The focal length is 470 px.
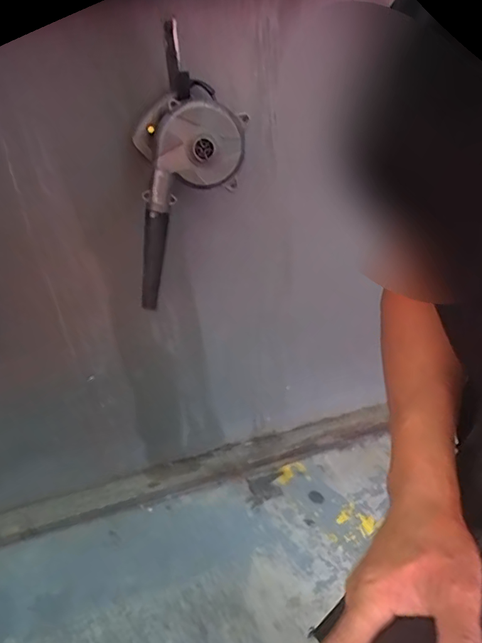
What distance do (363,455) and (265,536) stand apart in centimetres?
44.1

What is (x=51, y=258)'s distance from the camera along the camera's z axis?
1100 mm

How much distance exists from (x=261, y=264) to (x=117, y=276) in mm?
418

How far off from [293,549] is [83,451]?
71.2cm

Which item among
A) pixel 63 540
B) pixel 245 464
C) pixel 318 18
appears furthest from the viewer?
pixel 245 464

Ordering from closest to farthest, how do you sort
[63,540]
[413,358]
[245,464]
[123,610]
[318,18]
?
[413,358]
[318,18]
[123,610]
[63,540]
[245,464]

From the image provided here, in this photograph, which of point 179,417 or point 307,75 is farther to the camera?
point 179,417

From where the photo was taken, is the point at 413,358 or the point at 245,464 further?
the point at 245,464

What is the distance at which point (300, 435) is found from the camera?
1697 millimetres

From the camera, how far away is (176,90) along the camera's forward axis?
2.820ft

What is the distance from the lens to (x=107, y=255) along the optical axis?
51.05 inches

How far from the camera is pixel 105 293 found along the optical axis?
1.32 metres

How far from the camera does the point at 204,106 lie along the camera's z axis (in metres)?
0.83

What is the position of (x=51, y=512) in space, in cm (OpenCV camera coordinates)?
(-59.6, 60.2, 149.0)

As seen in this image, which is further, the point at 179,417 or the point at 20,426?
the point at 179,417

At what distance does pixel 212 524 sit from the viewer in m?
1.53

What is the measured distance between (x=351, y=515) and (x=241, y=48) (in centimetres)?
132.3

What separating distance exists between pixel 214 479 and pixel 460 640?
1.42 meters

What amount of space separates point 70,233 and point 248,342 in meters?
0.62

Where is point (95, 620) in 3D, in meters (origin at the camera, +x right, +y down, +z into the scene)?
(-0.400, 0.820, 1.297)

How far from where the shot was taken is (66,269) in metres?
1.17

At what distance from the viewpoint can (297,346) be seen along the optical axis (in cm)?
156.7

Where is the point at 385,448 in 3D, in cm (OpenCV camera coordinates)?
(50.5, 44.1, 165.0)
